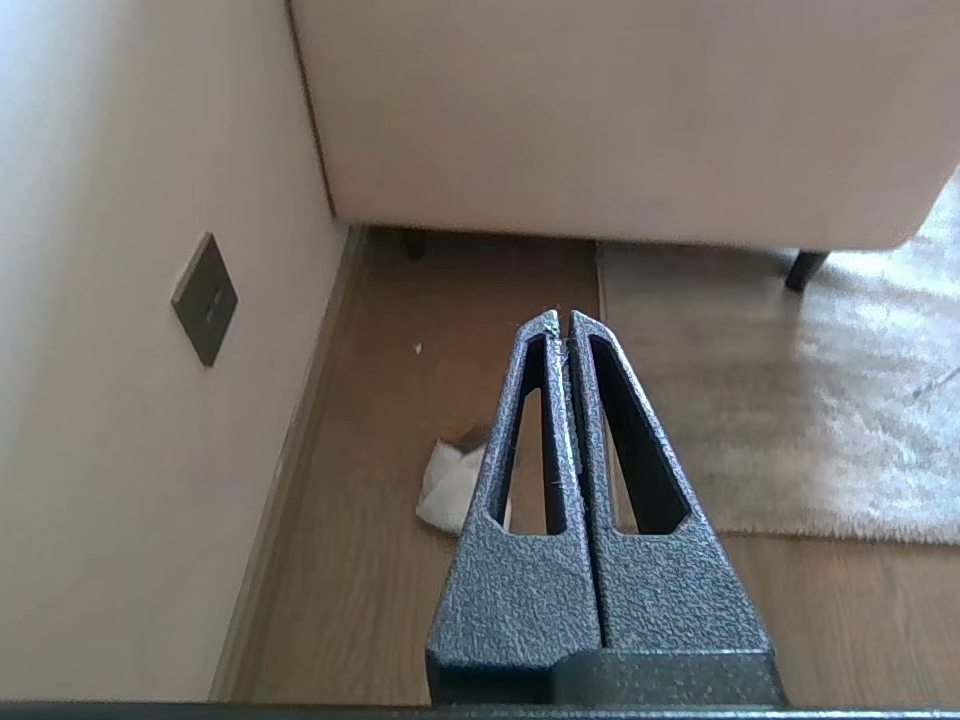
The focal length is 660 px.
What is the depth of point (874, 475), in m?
0.88
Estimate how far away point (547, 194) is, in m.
0.89
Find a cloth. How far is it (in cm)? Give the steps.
Position in the image: (452, 486)
Opposite edges: (436, 527), (458, 448)
Size in pixels = sqrt((458 - 436)^2 + (527 - 448)^2) = 82 px
True size: about 10.1 cm
Distance = focal length * true size / size in pixels = 660 * 10.1 / 82 = 81.3 cm
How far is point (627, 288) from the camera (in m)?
1.08
